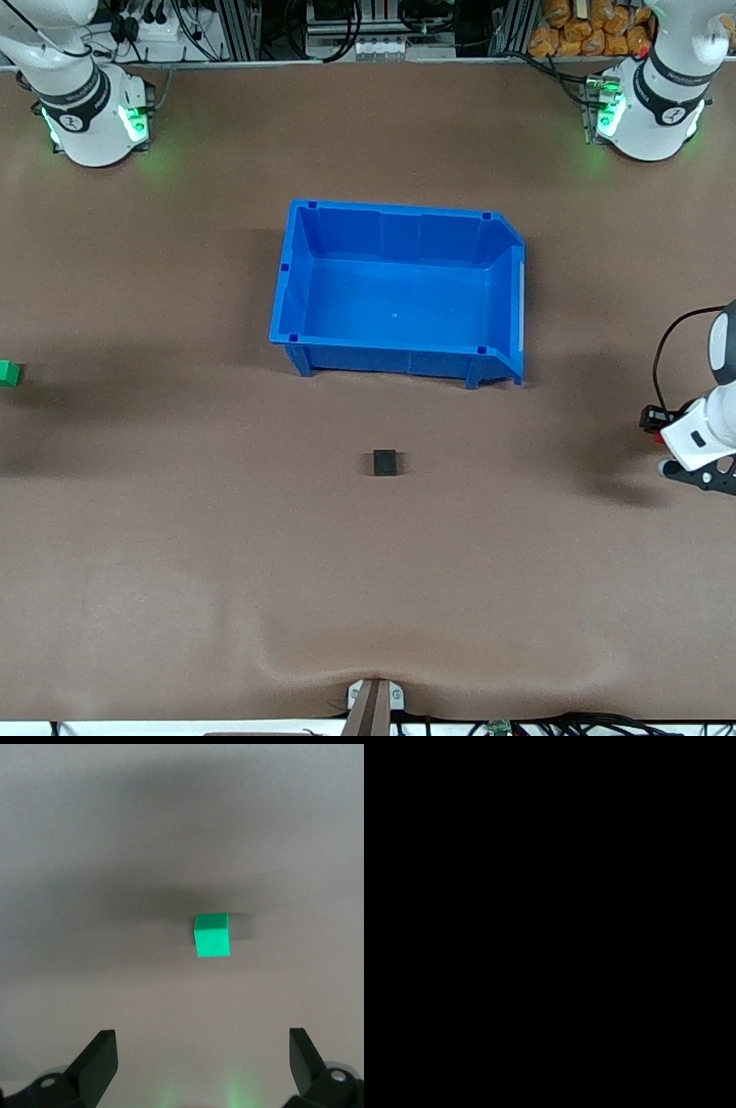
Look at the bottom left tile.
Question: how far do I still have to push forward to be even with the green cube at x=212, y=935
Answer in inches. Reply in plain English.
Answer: The approach-axis offset between the TCP and the green cube at x=212, y=935 is 6 inches.

